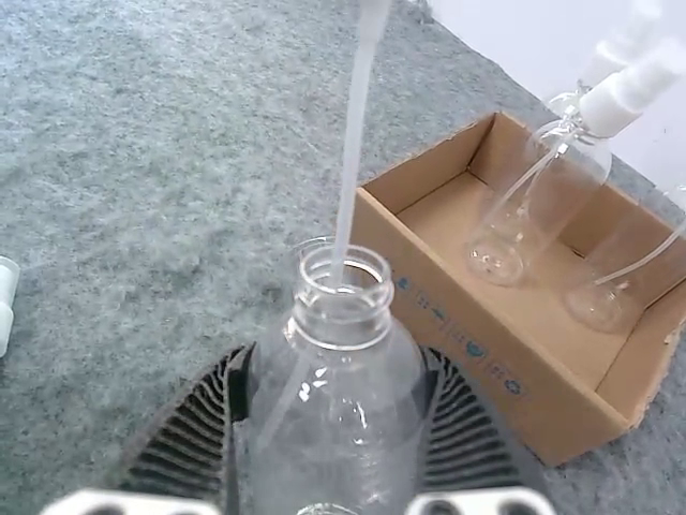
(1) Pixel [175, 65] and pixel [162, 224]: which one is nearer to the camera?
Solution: Pixel [162, 224]
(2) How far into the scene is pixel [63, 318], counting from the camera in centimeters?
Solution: 23.9 cm
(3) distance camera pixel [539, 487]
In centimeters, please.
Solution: 8.1 cm
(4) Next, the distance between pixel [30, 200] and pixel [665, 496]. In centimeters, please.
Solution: 39.1 cm
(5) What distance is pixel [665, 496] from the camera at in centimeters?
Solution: 26.4 cm
